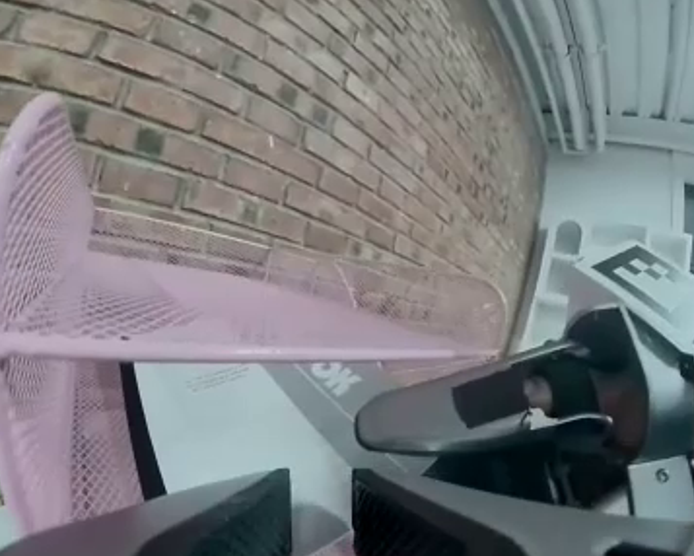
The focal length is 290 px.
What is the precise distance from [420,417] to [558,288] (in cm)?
225.7

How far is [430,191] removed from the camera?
2.918 ft

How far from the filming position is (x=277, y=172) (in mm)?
506

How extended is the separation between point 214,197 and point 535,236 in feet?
7.980

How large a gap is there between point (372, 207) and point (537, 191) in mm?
1989

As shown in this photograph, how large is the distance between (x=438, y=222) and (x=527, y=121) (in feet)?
4.641

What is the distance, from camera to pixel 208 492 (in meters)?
0.068

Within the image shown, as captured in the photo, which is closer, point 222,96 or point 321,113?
point 222,96

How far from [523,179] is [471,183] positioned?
35.82 inches

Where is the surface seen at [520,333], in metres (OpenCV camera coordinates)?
(1.291, 0.374, 2.016)

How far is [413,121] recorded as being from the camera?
778 millimetres

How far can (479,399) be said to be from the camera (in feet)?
0.339

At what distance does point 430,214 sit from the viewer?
0.912 m

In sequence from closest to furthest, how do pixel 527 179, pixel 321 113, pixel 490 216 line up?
pixel 321 113, pixel 490 216, pixel 527 179

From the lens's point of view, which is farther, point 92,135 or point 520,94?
point 520,94

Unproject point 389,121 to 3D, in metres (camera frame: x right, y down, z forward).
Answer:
(0.109, -0.389, 0.706)

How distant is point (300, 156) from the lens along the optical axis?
53.6 cm

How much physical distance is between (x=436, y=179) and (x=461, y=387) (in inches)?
35.51

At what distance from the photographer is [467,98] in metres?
1.008

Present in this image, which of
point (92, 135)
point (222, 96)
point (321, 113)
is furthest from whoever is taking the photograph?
point (321, 113)

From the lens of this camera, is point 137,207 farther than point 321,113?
No

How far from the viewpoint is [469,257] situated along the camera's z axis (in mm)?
1200

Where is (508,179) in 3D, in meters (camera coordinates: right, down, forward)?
(0.843, -0.530, 1.462)
